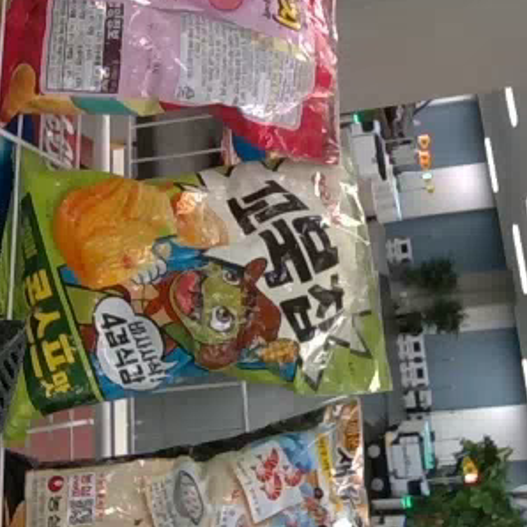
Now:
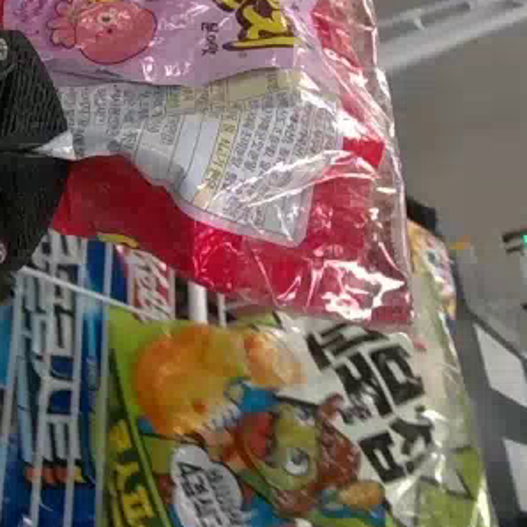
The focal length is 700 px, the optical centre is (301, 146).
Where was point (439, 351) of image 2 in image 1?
[353, 224]
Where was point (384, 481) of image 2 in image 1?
[300, 340]
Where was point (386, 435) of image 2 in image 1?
[304, 299]
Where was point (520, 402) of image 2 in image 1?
hidden
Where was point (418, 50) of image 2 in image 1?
out of view
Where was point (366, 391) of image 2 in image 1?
[289, 257]
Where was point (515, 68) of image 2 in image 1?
out of view
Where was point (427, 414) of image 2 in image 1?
[339, 281]
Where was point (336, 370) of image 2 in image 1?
[261, 235]
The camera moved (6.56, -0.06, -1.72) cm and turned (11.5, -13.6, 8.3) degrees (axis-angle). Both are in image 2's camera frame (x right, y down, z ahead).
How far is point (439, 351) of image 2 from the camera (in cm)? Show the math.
In image 1: (353, 224)
Lens distortion: small
Corrected for the turn = (353, 224) rotated by (-11.5, 13.6, -8.3) degrees = (556, 357)
Shift in x = 556 - 439 = 117 px
Pixels from centre = 556 - 301 = 255 px
Depth = (focal length · move right - pixels from centre · move ahead) / shift = (700 · 6.56 - 255 · (-1.72)) / 117 = (4592 - (-438.6)) / 117 = 5030.6 / 117 = 43.0 cm
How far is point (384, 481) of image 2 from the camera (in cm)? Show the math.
In image 1: (300, 340)
Lens distortion: small
Corrected for the turn = (300, 340) rotated by (-11.5, 13.6, -8.3) degrees = (519, 498)
Shift in x = 519 - 384 = 135 px
Pixels from centre = 519 - 301 = 218 px
Depth = (focal length · move right - pixels from centre · move ahead) / shift = (700 · 6.56 - 218 · (-1.72)) / 135 = (4592 - (-374.96)) / 135 = 4966.96 / 135 = 36.8 cm
